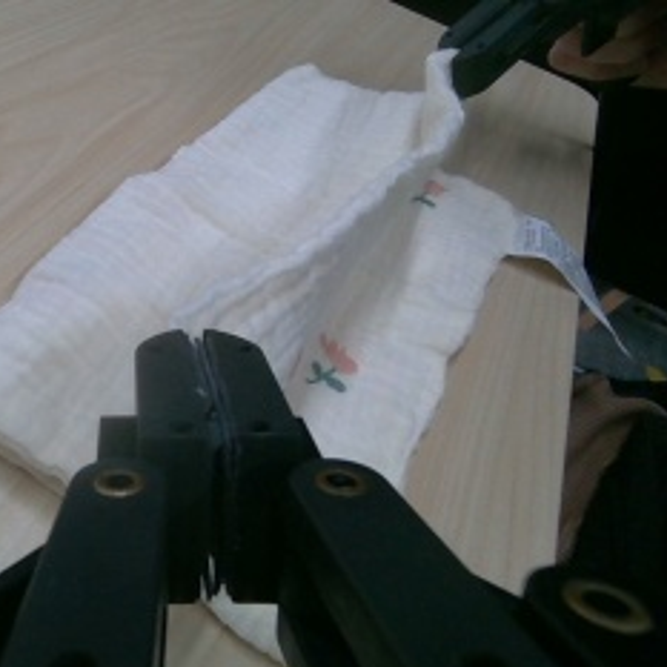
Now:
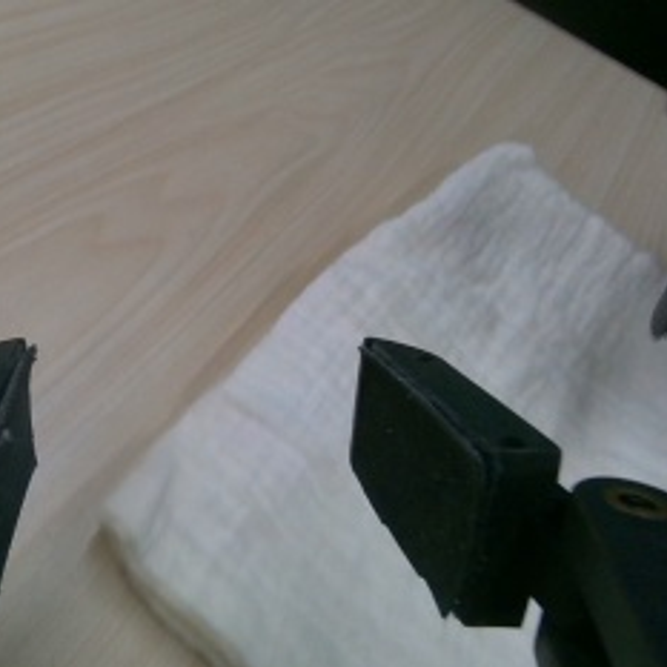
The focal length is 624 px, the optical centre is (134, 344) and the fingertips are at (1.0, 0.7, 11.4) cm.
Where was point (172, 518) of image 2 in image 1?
out of view
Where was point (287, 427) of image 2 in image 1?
[84, 285]
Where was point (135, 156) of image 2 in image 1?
out of view
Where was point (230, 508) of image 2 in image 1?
[27, 347]
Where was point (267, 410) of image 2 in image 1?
[67, 274]
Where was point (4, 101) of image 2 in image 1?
out of view
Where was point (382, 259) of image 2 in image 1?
[178, 165]
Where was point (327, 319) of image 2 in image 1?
[125, 210]
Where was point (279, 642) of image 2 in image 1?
[67, 440]
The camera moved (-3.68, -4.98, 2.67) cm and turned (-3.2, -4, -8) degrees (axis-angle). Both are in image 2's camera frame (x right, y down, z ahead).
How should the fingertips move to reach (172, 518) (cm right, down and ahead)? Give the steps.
In image 1: out of view, so can't triangulate
Depth ≈ 16.3 cm
Right of the camera = (x - centre x) · depth / focal length = (172 - 134) · 16.3 / 624 = 1.0 cm
Down from the camera = (y - centre y) · depth / focal length = (518 - 344) · 16.3 / 624 = 4.5 cm
From the fingertips = (right, down, depth) - fingertips = (1.0, 4.5, 16.3) - (1.0, 0.7, 11.4) = (0.0, 3.8, 4.9) cm
Would the fingertips close on that exact spot? no
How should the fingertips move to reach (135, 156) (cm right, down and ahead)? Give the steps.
In image 1: out of view, so can't triangulate
Depth ≈ 24.8 cm
Right of the camera = (x - centre x) · depth / focal length = (135 - 134) · 24.8 / 624 = 0.0 cm
Down from the camera = (y - centre y) · depth / focal length = (156 - 344) · 24.8 / 624 = -7.5 cm
From the fingertips = (right, down, depth) - fingertips = (0.0, -7.5, 24.8) - (1.0, 0.7, 11.4) = (-1.0, -8.2, 13.4) cm
Would the fingertips close on that exact spot? no
